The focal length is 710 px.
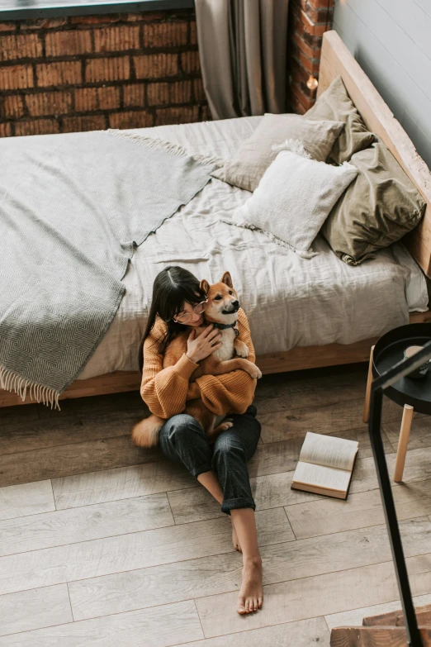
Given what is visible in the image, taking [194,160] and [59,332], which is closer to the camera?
[59,332]

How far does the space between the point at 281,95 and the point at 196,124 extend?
74 centimetres

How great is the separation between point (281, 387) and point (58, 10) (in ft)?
7.37

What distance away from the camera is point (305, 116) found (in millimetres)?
2908

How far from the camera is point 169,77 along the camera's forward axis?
383cm

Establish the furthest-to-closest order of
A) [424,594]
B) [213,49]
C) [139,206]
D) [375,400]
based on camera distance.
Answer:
[213,49]
[139,206]
[424,594]
[375,400]

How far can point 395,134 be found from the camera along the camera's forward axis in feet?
8.22

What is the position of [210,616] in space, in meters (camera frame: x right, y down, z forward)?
(-0.01, 0.76, 1.86)

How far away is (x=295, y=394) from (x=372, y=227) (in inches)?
25.4

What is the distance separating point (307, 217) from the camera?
2.51 metres

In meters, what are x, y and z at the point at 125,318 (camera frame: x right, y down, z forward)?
(-0.28, -0.02, 2.27)

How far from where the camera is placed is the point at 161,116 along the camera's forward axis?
3.95 m

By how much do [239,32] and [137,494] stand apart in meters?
2.49

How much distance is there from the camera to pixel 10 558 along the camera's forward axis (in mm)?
1998

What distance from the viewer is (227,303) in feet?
6.70

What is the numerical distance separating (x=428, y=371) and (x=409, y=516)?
432mm

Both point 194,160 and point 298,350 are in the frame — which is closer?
point 298,350

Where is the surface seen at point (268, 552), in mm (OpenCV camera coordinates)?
(150, 646, 2020)

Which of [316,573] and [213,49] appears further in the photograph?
[213,49]

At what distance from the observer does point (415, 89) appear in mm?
2547

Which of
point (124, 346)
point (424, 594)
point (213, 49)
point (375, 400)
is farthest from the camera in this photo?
point (213, 49)

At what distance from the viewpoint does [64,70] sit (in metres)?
3.70

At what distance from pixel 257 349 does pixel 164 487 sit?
54 centimetres
